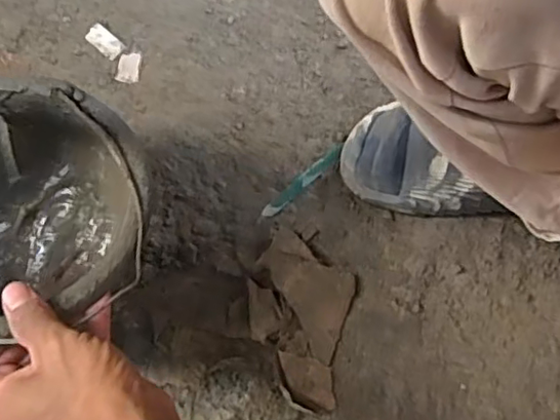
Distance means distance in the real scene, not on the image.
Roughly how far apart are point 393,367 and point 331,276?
4.18 inches

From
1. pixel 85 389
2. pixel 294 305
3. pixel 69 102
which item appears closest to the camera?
pixel 85 389

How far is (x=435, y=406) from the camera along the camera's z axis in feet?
2.011

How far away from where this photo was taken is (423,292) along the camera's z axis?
0.621 m

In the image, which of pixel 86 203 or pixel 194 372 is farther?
pixel 194 372

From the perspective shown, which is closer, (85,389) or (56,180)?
(85,389)

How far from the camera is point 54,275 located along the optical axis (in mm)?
532

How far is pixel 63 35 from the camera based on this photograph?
2.138 feet

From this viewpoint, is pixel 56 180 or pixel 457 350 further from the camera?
pixel 457 350

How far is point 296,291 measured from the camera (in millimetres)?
585

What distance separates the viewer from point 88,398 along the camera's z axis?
1.074 ft

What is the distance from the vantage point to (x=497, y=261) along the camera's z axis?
24.90 inches

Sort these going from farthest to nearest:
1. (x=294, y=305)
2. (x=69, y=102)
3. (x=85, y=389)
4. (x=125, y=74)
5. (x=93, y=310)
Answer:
(x=125, y=74)
(x=294, y=305)
(x=69, y=102)
(x=93, y=310)
(x=85, y=389)

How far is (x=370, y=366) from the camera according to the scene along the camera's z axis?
0.613m

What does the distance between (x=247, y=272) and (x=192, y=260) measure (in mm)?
58

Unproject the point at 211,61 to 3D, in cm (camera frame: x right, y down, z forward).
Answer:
(-7.3, -15.8, 64.3)

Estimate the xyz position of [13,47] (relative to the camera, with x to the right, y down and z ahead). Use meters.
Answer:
(-0.294, -0.179, 0.648)

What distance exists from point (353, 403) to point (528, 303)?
0.643 ft

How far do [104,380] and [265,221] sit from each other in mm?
305

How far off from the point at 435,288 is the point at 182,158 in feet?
0.927

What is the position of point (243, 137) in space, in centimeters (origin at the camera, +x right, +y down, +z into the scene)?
(-3.8, -7.6, 63.4)

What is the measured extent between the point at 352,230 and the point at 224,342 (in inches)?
6.62

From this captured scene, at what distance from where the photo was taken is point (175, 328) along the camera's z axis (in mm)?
608
